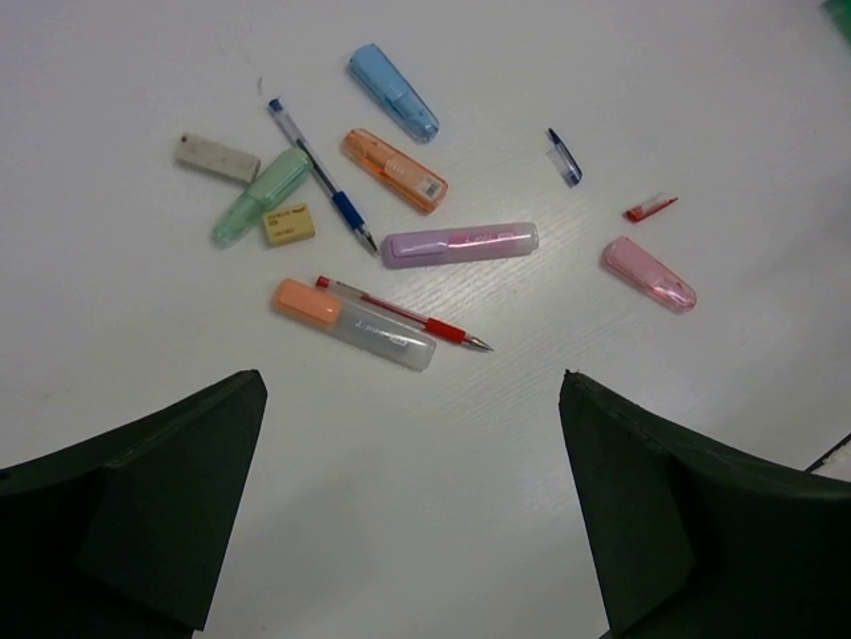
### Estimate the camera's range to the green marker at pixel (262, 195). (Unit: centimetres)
It's about 35.7 cm away.

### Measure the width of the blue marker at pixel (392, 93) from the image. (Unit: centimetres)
Something like 2.9 cm.

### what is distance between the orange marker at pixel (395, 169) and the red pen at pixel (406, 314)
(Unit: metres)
I get 0.107 m.

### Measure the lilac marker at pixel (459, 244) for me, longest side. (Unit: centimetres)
My estimate is 12.0 cm.

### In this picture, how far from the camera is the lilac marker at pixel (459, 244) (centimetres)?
The lilac marker at pixel (459, 244) sits about 38.4 cm away.

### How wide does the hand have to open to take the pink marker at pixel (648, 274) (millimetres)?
My estimate is 29 mm.

